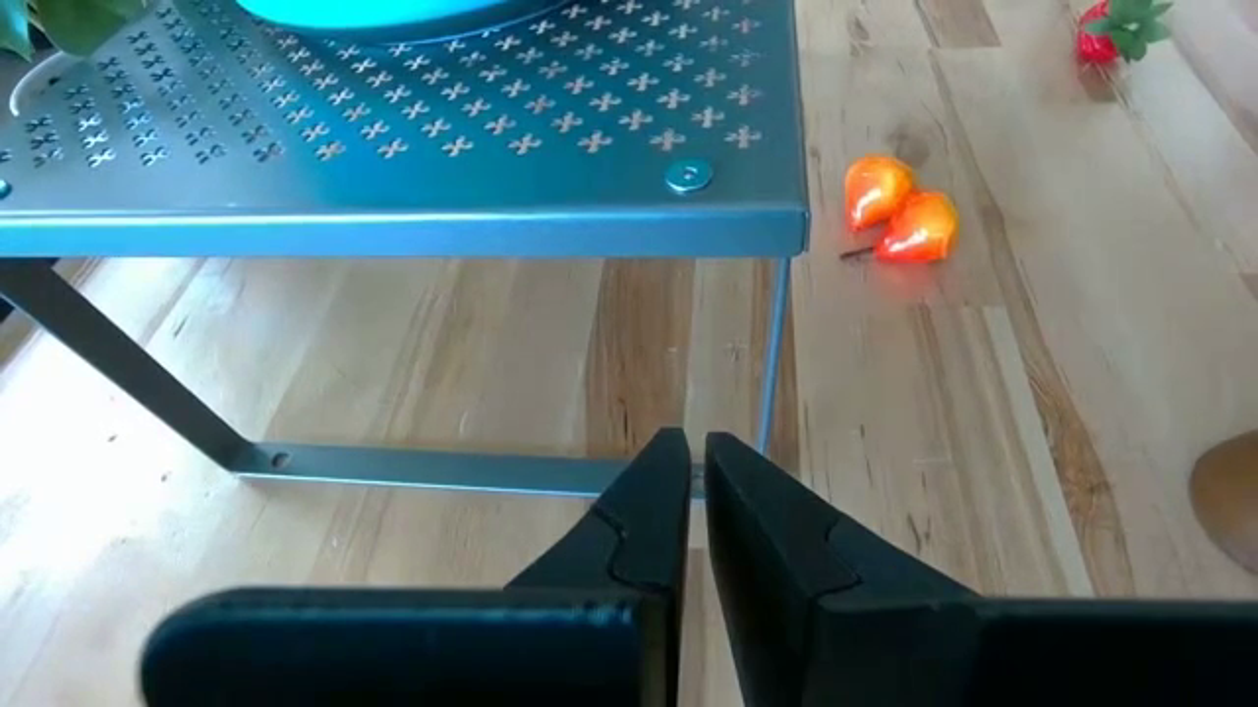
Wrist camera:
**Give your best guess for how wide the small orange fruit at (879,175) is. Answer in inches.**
1.1 inches

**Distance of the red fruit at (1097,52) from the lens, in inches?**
14.1 inches

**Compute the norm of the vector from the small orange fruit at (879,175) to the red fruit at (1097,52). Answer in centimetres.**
19.2 centimetres

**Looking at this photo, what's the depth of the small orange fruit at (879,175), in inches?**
11.3 inches

